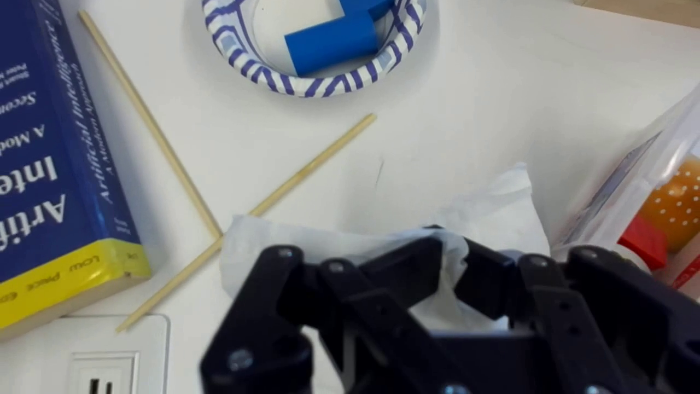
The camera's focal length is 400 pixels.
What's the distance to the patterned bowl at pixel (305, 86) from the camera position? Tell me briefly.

Close to 25.8 centimetres.

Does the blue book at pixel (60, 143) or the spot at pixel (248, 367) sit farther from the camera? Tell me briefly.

The blue book at pixel (60, 143) is more distant.

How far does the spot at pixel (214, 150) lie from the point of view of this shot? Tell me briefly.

About 28.7 centimetres.

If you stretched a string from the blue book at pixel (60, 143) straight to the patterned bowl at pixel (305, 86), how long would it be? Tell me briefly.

Roughly 15.1 centimetres in a straight line.

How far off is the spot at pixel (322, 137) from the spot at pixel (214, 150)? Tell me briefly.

approx 7.8 centimetres

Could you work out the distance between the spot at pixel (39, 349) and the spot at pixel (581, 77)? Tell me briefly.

They're about 41.8 centimetres apart.

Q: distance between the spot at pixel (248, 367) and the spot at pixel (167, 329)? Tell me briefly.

It comes to 21.0 centimetres.

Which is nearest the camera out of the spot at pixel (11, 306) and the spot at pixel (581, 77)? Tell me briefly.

The spot at pixel (11, 306) is closer to the camera.

